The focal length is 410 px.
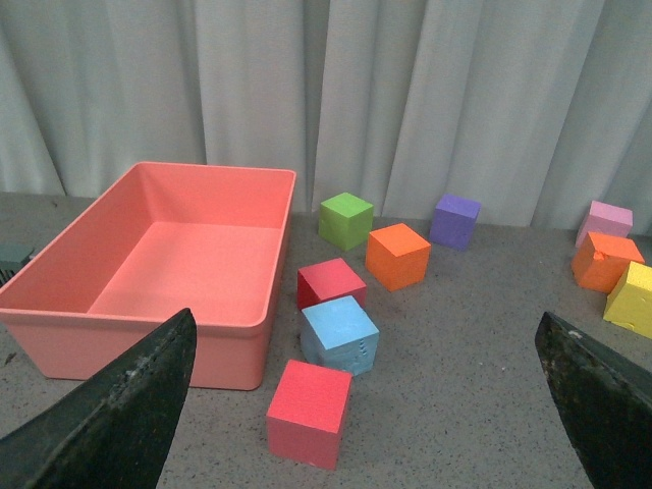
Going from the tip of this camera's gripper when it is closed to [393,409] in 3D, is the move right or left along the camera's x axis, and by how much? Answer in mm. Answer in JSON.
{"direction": "right", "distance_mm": 57}

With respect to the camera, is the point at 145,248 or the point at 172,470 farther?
the point at 145,248

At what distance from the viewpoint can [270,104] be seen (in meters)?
0.623

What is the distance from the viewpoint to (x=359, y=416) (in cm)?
39.0

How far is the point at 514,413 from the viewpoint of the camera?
402 millimetres

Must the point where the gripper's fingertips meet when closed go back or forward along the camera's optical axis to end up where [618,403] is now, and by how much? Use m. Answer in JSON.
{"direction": "back", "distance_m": 0.027}

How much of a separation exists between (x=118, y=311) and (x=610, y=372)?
20.31 inches

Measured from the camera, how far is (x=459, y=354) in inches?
18.28

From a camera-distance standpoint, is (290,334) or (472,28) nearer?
(290,334)

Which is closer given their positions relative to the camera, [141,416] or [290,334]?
[141,416]

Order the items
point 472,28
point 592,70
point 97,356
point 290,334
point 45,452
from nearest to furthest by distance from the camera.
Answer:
point 45,452 < point 97,356 < point 290,334 < point 472,28 < point 592,70

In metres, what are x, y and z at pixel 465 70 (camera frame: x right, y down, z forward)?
(0.199, -0.256, 0.576)

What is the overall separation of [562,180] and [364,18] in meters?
0.425

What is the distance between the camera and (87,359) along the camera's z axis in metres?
0.382

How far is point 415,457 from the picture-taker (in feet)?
1.177

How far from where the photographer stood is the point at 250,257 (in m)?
0.599

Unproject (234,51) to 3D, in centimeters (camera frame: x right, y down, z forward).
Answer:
(-13.2, -29.0, 58.9)

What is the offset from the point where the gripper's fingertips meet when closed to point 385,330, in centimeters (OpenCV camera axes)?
(6.2, 7.8, 38.8)

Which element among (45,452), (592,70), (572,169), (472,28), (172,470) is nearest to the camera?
(45,452)

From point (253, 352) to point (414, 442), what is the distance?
169 millimetres

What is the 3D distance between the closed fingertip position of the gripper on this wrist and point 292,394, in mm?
261

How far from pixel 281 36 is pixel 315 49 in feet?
0.180

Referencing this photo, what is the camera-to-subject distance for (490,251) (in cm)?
65.4

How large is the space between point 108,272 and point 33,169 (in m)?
0.330

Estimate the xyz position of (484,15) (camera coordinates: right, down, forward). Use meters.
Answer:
(0.219, -0.323, 0.554)

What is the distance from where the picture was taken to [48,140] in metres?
0.694

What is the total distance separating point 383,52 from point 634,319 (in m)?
0.491
